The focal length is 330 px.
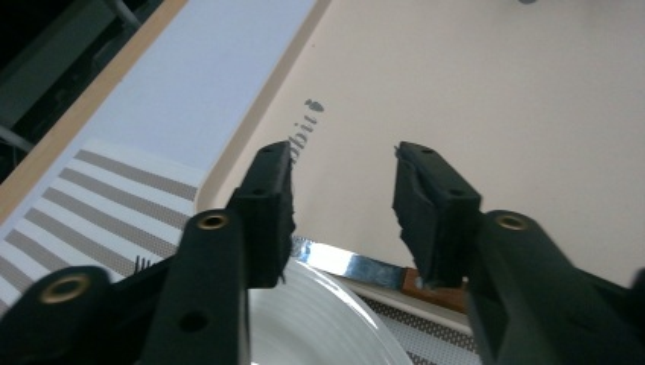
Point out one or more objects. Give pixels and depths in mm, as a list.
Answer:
- plate (320, 330): 148 mm
- blade (350, 263): 183 mm

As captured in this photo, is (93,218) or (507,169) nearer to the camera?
(507,169)

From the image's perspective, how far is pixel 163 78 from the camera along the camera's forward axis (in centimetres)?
35.8

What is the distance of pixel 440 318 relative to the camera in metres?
0.15

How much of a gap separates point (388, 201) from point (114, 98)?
33.6 cm

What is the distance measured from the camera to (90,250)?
0.842 feet

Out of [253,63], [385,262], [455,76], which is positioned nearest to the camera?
[385,262]

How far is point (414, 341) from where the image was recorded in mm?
160

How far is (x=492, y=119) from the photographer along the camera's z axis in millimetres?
208

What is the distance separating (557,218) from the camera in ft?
0.55

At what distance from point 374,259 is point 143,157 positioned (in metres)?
0.23

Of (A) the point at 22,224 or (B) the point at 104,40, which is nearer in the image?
(A) the point at 22,224

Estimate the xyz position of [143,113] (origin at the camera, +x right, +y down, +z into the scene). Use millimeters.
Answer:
(-182, -71, 334)

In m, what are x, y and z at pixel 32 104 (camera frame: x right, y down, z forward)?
(-1.240, -0.336, 1.401)

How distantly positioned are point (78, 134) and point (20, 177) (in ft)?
0.29

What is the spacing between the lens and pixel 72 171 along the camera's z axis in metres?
0.32

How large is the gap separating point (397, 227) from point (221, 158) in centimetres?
13.9

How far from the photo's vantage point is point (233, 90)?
0.31 metres
